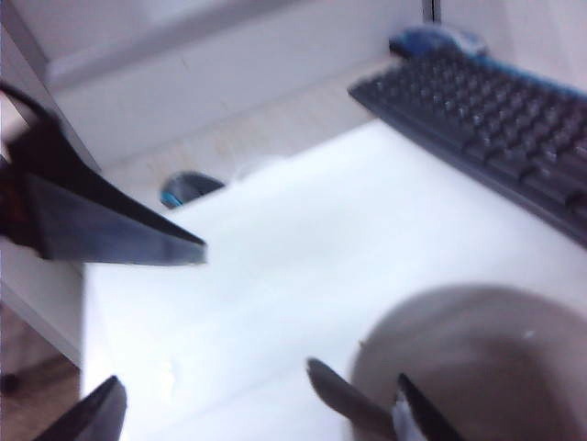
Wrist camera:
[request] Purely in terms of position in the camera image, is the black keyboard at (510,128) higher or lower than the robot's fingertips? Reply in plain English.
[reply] In the camera image, the black keyboard at (510,128) appears higher than the robot's fingertips.
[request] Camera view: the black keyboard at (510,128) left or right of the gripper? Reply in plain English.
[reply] Relative to the gripper, the black keyboard at (510,128) is on the right.
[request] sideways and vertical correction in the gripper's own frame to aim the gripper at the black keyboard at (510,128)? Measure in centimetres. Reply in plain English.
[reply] The in-plane displacement from the gripper axis to the black keyboard at (510,128) amounts to 18.8 centimetres to the right and 4.2 centimetres down.
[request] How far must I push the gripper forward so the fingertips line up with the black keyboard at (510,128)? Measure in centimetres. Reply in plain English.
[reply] The forward offset of the black keyboard at (510,128) from the gripper's fingertips along the gripper's pointing direction is 29.5 centimetres.
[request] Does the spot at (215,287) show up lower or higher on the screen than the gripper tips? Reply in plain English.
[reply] In the photo, the spot at (215,287) appears higher than the gripper tips.
